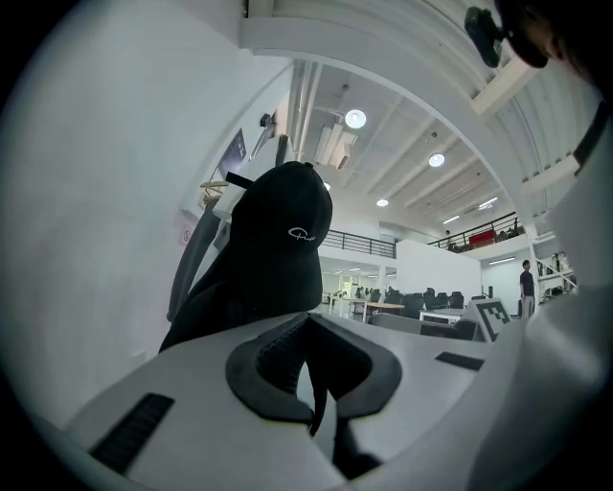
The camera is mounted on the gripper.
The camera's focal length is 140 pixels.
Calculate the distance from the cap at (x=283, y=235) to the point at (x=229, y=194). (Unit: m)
About 0.30 m apart.

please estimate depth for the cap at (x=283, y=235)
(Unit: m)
Around 0.19 m.

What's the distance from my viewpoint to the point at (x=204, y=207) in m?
0.80 m or so.

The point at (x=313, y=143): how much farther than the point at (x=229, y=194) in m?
Close to 3.68 m.

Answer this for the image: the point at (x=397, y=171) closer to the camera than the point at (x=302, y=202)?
No

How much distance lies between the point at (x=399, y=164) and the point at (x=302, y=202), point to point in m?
Somewhere around 6.66 m.

